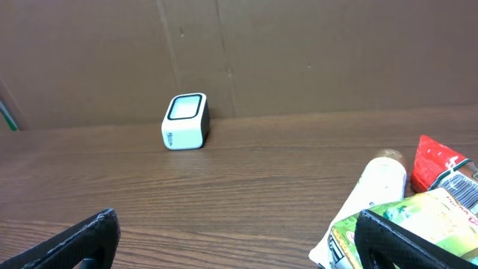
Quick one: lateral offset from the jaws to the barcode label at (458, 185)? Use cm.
24.3 centimeters to the right.

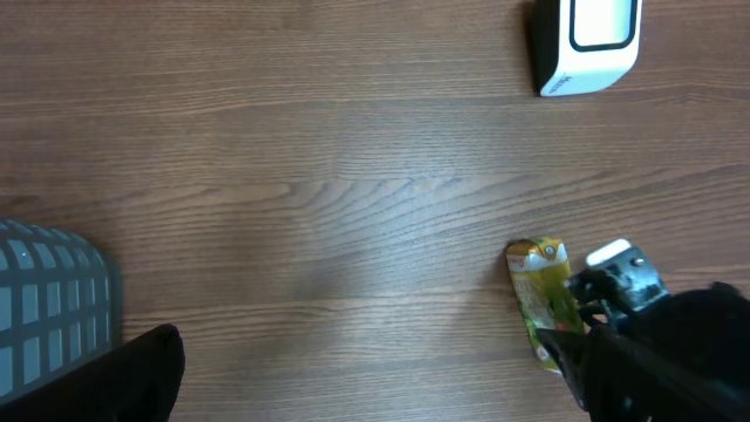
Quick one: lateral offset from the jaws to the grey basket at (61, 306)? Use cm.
23.5 centimeters to the left.

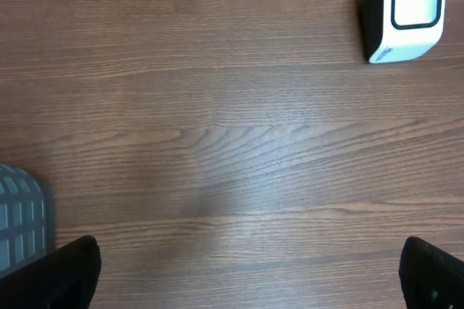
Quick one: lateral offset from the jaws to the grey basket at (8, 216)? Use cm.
23.5 centimeters to the left.

